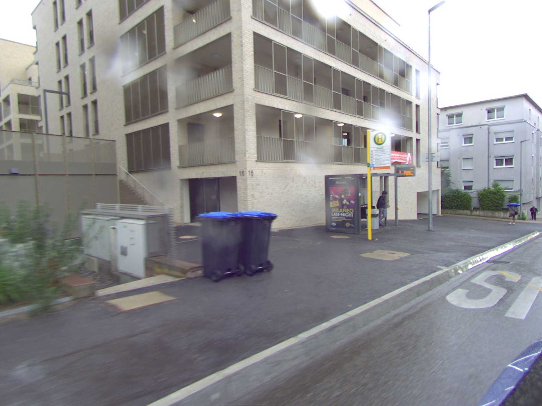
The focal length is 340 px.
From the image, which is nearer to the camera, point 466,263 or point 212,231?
point 212,231

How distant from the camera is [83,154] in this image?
532 inches

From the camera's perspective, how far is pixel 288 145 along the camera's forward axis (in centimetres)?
1585

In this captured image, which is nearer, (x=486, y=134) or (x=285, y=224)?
(x=285, y=224)

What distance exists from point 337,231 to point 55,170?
38.1 ft

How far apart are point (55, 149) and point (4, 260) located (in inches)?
406

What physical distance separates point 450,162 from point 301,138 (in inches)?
1299

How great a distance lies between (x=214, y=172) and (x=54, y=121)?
871 inches

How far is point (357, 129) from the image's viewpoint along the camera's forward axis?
21085 millimetres

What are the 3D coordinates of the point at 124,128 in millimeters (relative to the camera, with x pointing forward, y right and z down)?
(20255, -9089, -4440)

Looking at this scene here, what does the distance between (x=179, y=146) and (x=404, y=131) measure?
18490 mm

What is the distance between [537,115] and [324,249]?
5053 cm

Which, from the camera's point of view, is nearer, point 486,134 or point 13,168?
point 13,168

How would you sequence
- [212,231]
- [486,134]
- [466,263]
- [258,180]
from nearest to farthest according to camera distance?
[212,231] → [466,263] → [258,180] → [486,134]

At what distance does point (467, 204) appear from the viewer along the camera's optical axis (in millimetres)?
40503

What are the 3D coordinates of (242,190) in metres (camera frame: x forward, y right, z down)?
(13.98, -1.20, -0.48)

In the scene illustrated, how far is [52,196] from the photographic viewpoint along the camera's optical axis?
12.5m

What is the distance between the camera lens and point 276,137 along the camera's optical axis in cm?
1773

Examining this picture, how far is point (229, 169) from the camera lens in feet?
47.2

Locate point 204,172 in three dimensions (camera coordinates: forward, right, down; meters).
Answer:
(15.53, -3.14, -1.38)

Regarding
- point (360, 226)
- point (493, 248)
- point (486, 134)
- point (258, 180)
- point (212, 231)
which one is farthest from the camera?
point (486, 134)

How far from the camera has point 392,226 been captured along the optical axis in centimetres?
1779

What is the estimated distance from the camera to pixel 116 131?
68.9 ft
